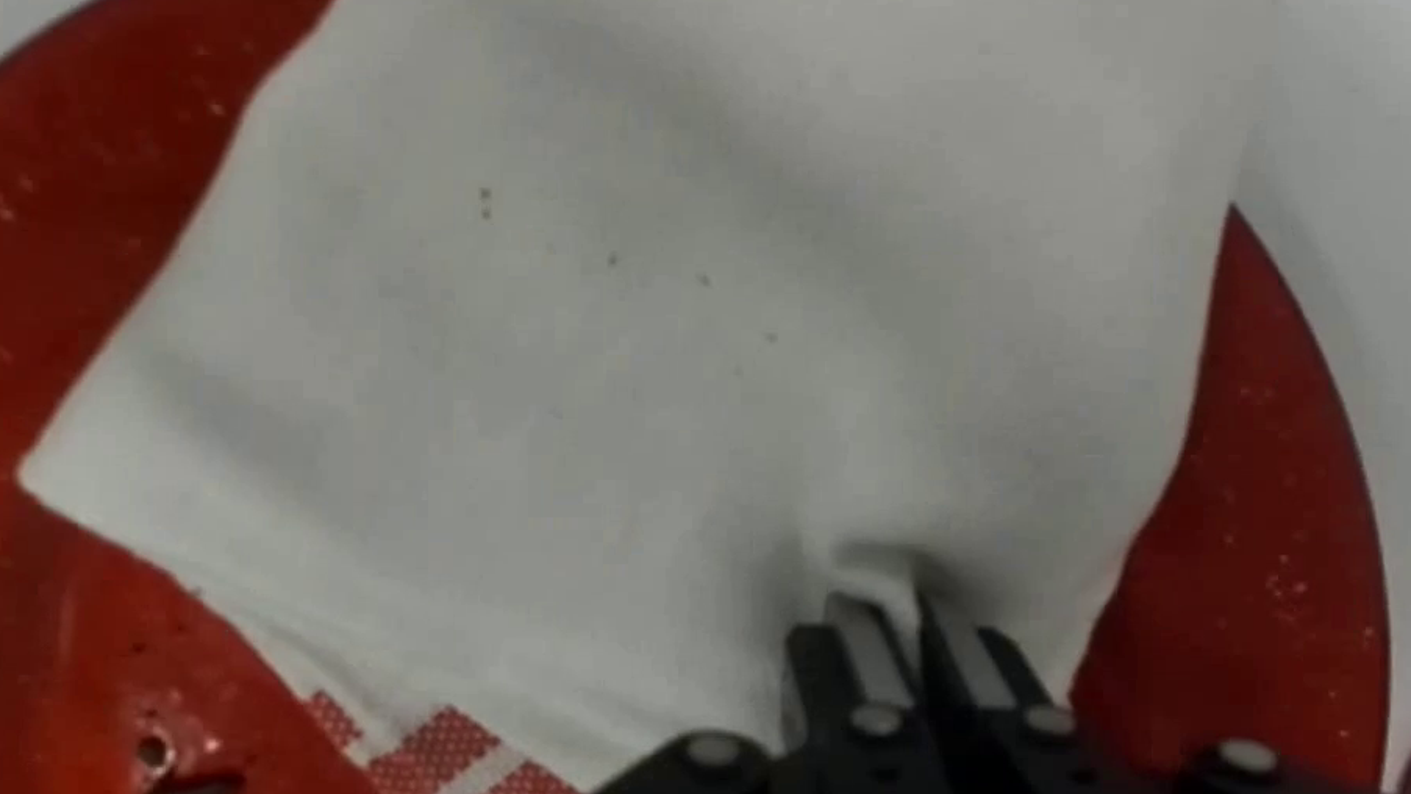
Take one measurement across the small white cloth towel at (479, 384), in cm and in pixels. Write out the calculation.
Real size: about 16.0 cm
Edges: (78, 384), (1191, 384)
Size in pixels = 1191 - 78 = 1113 px
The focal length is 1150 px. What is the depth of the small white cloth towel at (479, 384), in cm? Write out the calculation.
Depth = focal length * real size / size in pixels = 1150 * 16.0 / 1113 = 16.5 cm
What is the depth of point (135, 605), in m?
0.180
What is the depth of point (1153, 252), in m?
0.165
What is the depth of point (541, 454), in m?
0.174
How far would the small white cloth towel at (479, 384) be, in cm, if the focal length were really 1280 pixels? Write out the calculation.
Depth = focal length * real size / size in pixels = 1280 * 16.0 / 1113 = 18.4 cm
